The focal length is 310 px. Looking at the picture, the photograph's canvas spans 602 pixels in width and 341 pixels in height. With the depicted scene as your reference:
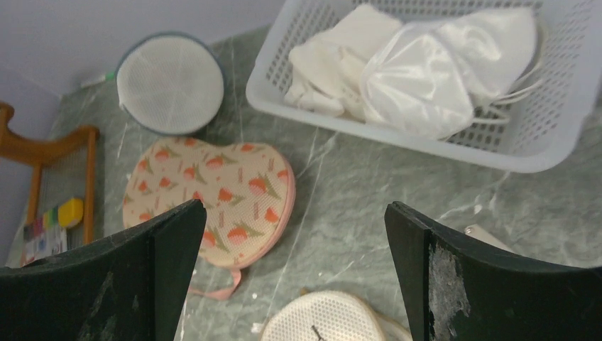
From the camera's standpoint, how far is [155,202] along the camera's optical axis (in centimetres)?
46.6

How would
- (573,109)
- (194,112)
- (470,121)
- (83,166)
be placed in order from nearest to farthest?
(573,109) < (470,121) < (194,112) < (83,166)

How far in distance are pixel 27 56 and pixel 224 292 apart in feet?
2.373

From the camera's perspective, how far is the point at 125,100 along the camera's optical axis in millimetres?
465

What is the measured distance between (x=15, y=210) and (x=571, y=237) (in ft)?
3.159

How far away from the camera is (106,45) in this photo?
65.4 centimetres

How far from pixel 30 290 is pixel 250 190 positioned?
1.184 ft

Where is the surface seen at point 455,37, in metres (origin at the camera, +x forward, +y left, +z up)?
(0.372, -0.181, 0.160)

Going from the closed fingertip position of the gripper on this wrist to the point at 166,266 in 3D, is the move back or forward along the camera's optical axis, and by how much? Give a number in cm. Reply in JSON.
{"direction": "back", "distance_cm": 4.1}

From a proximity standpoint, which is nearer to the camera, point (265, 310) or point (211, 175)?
point (265, 310)

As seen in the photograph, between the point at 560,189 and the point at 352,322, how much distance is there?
0.865 feet

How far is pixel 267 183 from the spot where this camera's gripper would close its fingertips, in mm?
261

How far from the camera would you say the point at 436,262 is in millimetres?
91

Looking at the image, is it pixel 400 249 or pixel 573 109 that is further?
pixel 573 109

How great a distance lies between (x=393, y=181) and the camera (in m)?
0.395

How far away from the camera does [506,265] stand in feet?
0.223

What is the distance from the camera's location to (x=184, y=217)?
0.123 metres

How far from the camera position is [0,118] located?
0.538 m

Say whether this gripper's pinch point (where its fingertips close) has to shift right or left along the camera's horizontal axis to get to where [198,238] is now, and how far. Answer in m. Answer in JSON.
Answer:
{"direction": "left", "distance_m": 0.044}

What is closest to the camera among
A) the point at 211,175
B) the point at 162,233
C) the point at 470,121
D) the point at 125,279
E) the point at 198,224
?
the point at 125,279

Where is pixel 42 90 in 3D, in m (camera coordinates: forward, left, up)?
(0.786, 0.683, 0.203)

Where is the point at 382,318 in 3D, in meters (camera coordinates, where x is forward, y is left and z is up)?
(0.335, -0.083, -0.163)

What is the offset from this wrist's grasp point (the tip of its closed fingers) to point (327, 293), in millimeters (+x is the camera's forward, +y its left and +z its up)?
(205, -30, -125)

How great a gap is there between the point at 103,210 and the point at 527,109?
2.290 ft

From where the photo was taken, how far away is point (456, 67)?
1.143 feet

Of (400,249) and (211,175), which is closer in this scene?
(400,249)

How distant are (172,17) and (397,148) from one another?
49.4 cm
